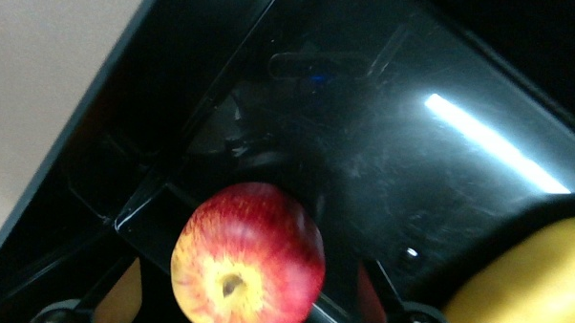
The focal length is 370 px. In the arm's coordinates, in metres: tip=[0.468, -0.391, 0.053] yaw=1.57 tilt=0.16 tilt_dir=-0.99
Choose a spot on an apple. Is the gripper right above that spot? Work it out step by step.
Apple: at (247, 263)
Going straight down, the gripper lands at: (249, 281)
Gap right in the picture ~ 0.001 m
Gap up in the picture ~ 0.013 m
Picture right, in the arm's axes = (cos(yaw), sin(yaw)) = (cos(1.57), sin(1.57)) = (0.001, 1.000)
Picture up, in the arm's axes = (-sin(yaw), cos(yaw)) = (-1.000, 0.001)
Move = gap right * picture right + gap up * picture up = 0.001 * (0.001, 1.000) + 0.013 * (-1.000, 0.001) = (-0.013, 0.001) m
Target = tip + move = (0.468, -0.391) + (-0.013, 0.001) = (0.455, -0.390) m
Length of the move = sqrt((-0.013)**2 + 0.001**2) = 0.013 m
Lined up (within 0.02 m)? 0.013 < 0.02, so yes
